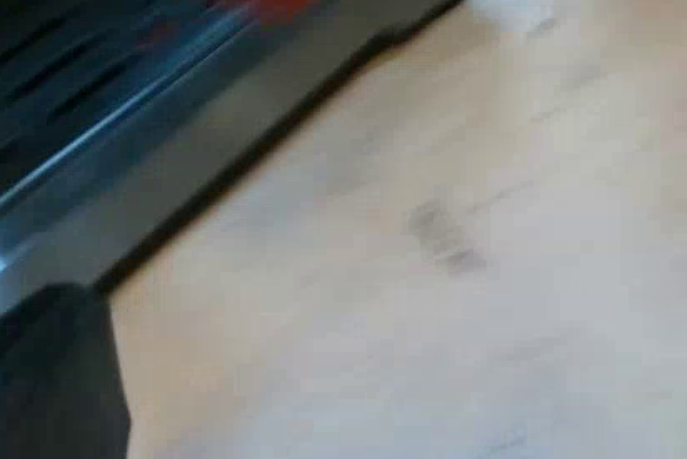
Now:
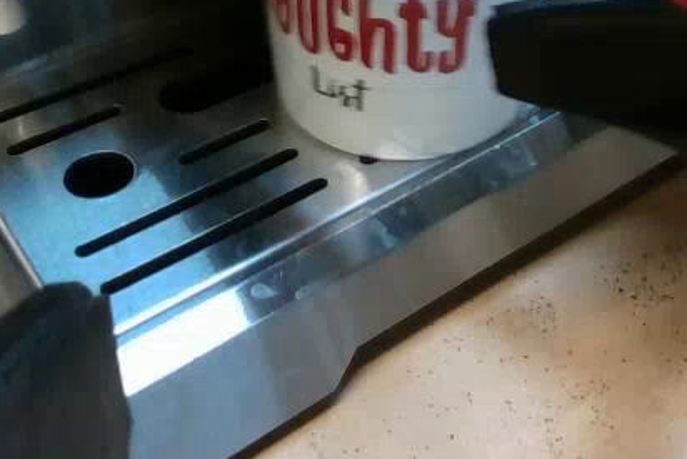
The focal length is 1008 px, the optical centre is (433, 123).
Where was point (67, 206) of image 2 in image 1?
out of view
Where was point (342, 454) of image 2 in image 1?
hidden
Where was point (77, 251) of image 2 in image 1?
out of view
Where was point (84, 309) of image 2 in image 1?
on the gripper
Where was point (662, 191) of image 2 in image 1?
[351, 86]
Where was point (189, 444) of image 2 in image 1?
out of view
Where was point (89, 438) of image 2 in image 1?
on the gripper
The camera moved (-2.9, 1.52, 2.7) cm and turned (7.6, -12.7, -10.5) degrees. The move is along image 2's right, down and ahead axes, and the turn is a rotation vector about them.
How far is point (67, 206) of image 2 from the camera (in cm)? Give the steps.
Same point in image 1: out of view, so can't triangulate
Depth ≈ 27.5 cm
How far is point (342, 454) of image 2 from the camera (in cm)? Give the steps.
Same point in image 1: hidden, so can't triangulate
Depth ≈ 28.0 cm
